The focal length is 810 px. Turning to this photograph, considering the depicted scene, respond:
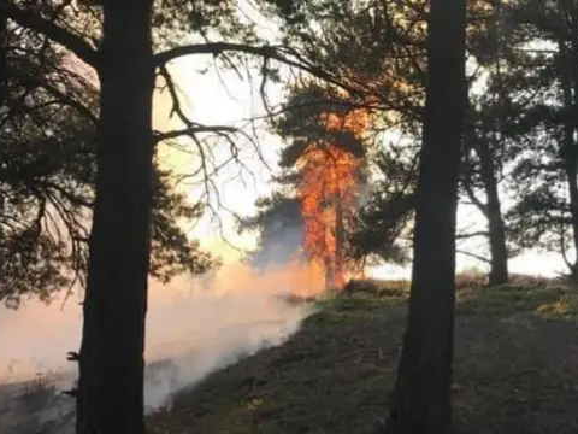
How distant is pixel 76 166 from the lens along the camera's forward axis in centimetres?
1126

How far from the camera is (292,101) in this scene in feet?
28.9

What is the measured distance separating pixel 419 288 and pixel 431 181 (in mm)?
958

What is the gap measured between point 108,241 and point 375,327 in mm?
8247

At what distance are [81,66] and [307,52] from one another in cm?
374

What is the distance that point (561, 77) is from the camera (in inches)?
455

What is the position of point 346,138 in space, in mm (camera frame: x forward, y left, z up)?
(9597, -674, 929)

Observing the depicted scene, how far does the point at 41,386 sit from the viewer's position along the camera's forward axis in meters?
16.2

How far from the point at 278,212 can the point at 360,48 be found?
87.7ft

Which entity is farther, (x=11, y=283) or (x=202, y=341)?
(x=202, y=341)

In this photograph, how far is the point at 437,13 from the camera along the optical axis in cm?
738

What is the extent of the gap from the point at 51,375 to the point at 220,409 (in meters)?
9.11

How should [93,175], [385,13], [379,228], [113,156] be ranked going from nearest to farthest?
1. [113,156]
2. [385,13]
3. [93,175]
4. [379,228]

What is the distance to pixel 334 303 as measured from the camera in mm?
20128

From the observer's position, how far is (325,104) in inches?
332

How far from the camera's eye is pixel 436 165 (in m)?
7.21

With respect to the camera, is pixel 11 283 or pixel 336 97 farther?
pixel 11 283

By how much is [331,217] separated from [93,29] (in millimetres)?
22704

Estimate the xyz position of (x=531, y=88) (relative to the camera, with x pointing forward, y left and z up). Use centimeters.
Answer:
(1280, -380, 201)

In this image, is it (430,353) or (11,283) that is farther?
(11,283)

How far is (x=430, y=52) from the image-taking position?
7.32 meters

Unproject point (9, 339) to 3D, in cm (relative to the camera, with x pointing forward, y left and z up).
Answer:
(3172, 1097, -479)

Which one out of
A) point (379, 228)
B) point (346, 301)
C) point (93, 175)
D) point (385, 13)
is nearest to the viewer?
point (385, 13)
